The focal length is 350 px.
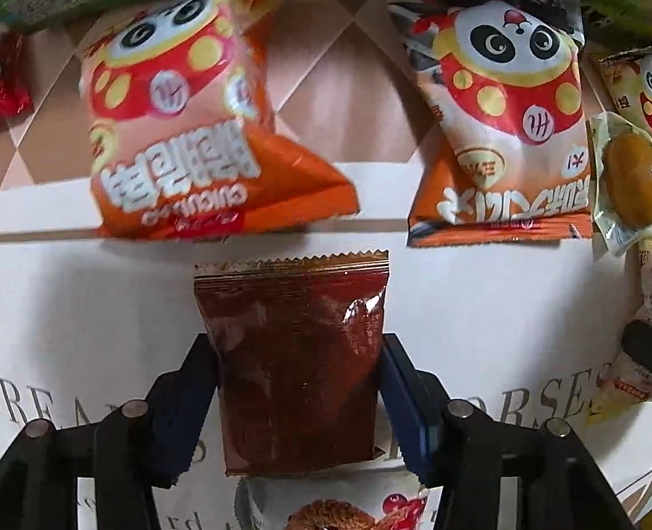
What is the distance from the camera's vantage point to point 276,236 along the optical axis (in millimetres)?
120

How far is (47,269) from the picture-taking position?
110 mm

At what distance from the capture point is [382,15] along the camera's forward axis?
111 mm

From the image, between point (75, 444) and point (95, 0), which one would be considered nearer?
point (75, 444)

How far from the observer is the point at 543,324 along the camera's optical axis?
0.455ft

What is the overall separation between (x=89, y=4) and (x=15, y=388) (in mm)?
171

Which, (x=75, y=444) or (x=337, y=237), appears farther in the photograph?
(x=337, y=237)

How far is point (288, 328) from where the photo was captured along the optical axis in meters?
0.102

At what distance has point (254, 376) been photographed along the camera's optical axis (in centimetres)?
10.4

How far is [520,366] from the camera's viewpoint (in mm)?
140

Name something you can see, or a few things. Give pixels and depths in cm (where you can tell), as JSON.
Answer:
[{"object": "dark red-brown snack packet", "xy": [298, 316], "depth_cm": 10.2}, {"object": "cookie packet", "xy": [331, 528]}]

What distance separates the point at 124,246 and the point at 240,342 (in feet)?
0.185

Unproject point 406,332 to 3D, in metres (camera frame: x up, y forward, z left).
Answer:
(-0.024, 0.128, -0.030)

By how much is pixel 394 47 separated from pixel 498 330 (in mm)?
118

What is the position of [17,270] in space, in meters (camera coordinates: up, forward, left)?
(-0.004, 0.109, 0.127)

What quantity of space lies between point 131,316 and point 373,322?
8.5 cm

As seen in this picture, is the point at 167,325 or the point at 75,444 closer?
the point at 75,444

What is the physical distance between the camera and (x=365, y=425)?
111 mm
